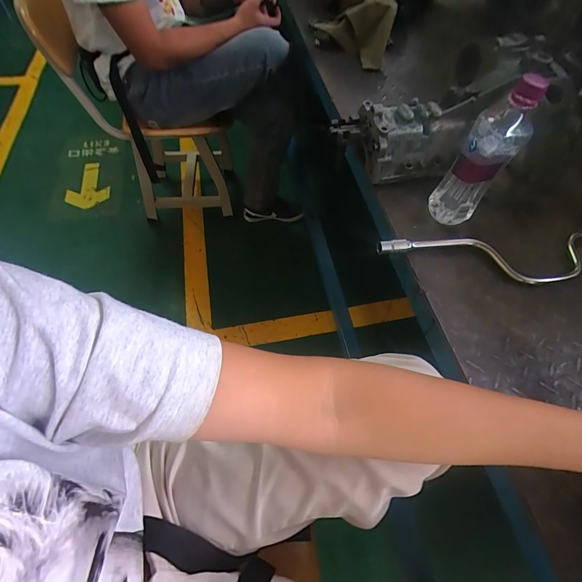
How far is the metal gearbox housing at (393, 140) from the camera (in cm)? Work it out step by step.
Edge pixels: (329, 130), (465, 126)
True size ≈ 22.2 cm
Size in the image = √((465 - 329)² + (130 - 126)²) = 136 px
Focal length ≈ 330 px
Depth = focal length · true size / size in the image = 330 · 22.2 / 136 = 53.9 cm
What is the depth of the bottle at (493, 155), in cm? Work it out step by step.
Edge pixels: (545, 76), (434, 219)
True size ≈ 24.2 cm
Size in the image = √((545 - 434)² + (219 - 76)²) = 181 px
Depth = focal length · true size / size in the image = 330 · 24.2 / 181 = 44.1 cm
